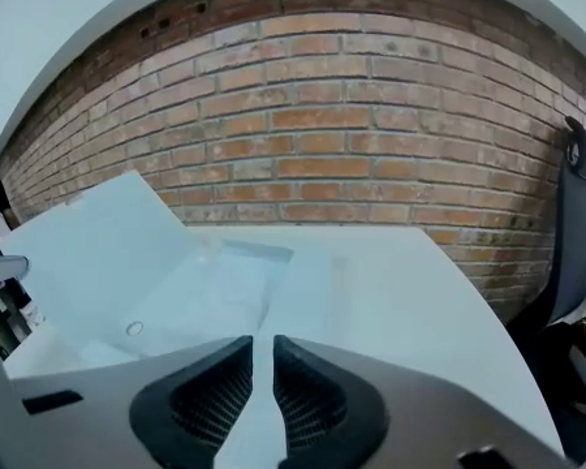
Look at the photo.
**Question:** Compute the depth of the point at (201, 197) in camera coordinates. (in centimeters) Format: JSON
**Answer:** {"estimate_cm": 54.1}

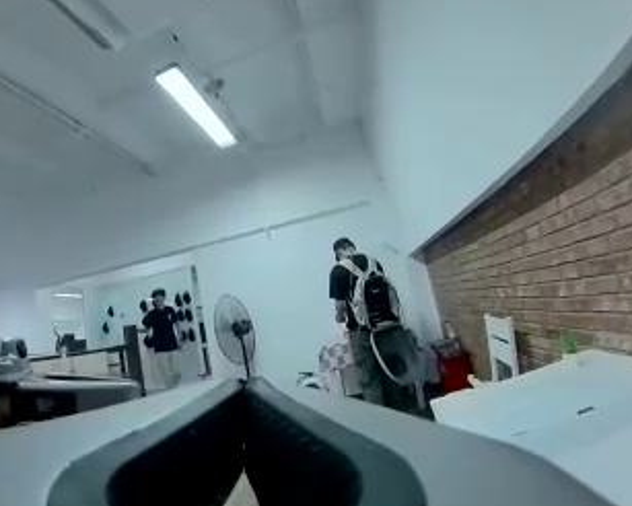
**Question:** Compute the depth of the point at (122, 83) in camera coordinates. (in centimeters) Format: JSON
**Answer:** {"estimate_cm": 222.7}

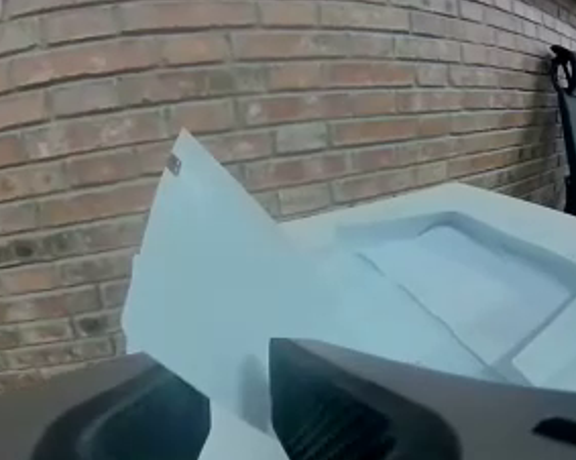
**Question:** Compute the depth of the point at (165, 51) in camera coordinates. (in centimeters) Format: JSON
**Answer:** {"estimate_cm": 40.9}

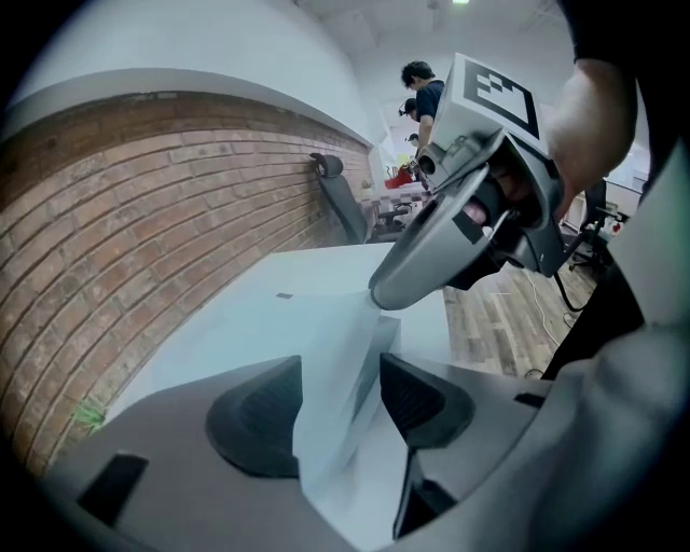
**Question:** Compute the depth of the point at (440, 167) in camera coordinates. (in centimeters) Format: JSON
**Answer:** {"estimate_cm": 10.2}

